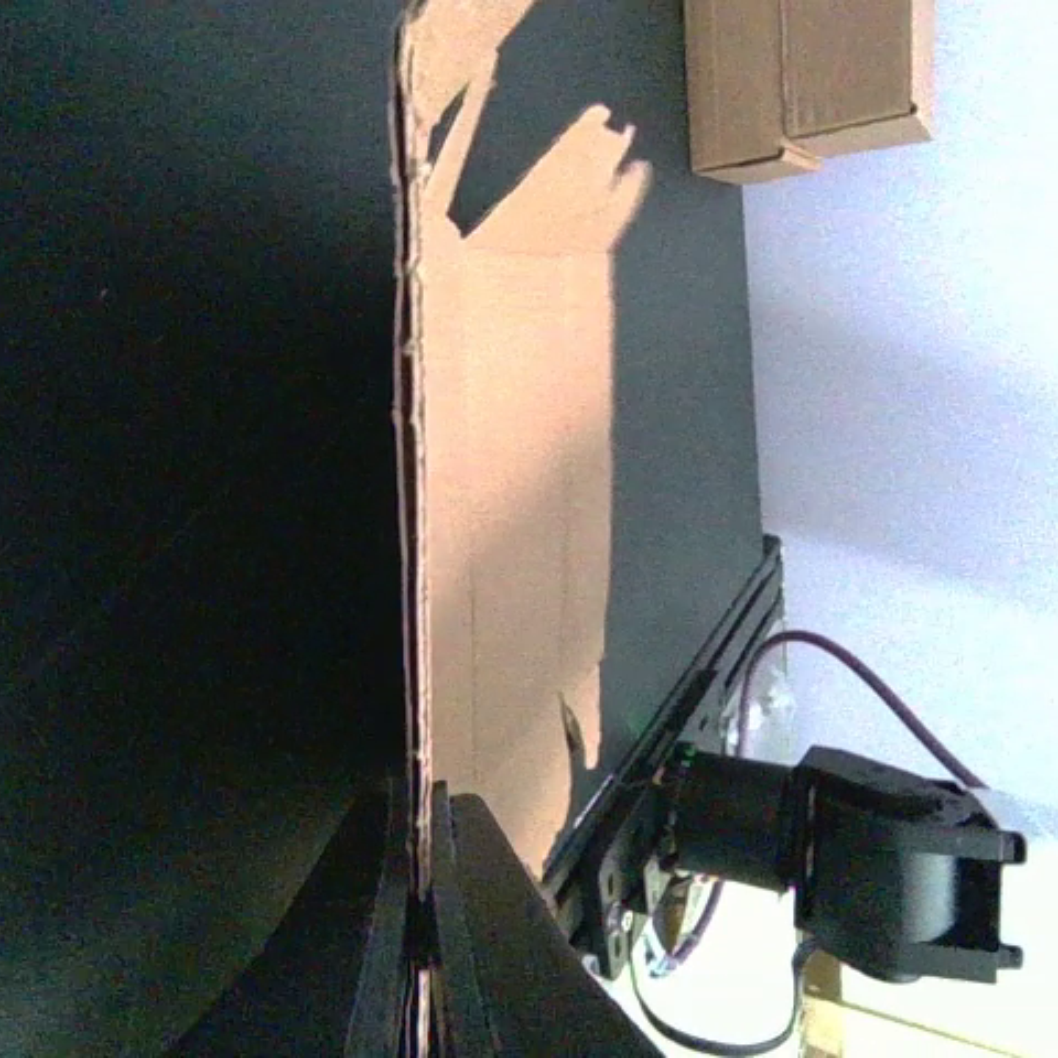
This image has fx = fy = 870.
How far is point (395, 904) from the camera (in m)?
0.07
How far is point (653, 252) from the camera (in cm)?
44.4
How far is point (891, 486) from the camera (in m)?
0.64
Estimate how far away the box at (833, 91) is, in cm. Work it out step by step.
True span: about 12.2 cm
Endpoints: (691, 91), (931, 91)
Span in pixels = 931 - 691 = 240 px
Depth = focal length * true span / span in pixels = 870 * 12.2 / 240 = 44.2 cm
